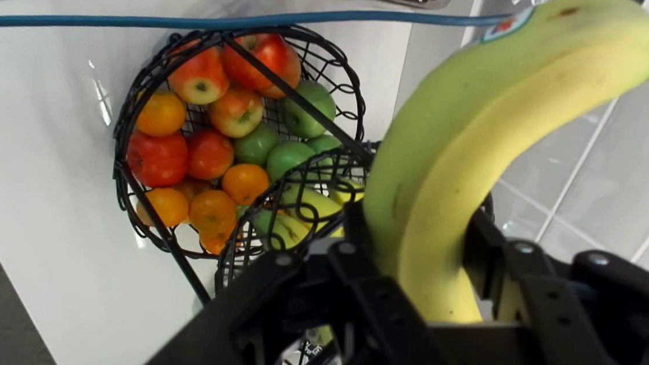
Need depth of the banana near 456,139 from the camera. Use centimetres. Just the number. 12.4
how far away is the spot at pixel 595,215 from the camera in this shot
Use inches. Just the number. 19.8
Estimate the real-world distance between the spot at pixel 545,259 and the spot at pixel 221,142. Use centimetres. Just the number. 43.3
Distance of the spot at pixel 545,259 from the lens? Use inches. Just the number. 4.7
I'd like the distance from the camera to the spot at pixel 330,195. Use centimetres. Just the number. 29.4
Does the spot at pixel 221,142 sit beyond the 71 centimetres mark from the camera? nope
